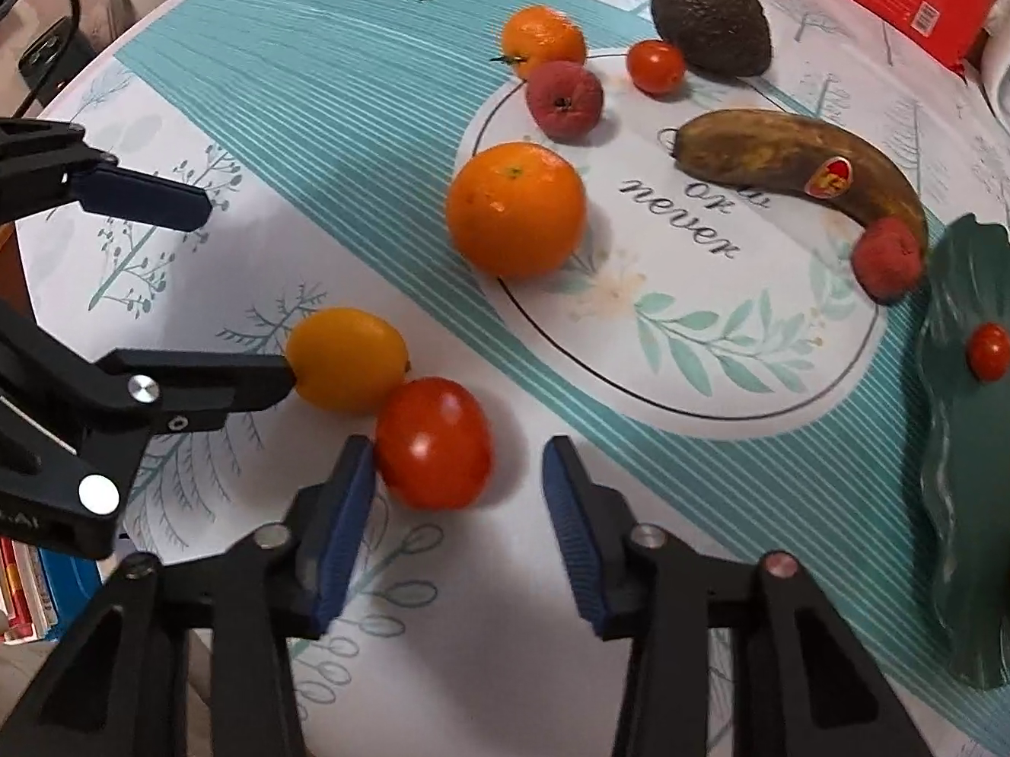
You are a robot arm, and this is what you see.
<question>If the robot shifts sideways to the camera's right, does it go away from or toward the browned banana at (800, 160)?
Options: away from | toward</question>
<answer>toward</answer>
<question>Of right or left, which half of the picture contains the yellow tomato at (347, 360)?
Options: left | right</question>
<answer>left</answer>
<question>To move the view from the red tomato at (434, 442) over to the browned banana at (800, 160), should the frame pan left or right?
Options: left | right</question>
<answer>right</answer>
